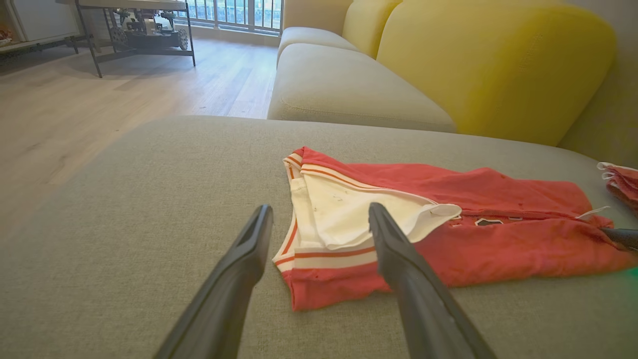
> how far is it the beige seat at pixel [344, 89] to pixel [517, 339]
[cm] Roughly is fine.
Best guess: 69 cm.
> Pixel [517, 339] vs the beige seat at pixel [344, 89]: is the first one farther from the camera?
No
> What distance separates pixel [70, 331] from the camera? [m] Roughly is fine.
That's 0.16 m.
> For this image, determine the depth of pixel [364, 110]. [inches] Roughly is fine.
Approximately 26 in.
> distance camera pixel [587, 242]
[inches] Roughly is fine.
Roughly 11 in from the viewpoint.
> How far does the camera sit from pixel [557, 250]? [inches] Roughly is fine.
Estimated at 10 in.
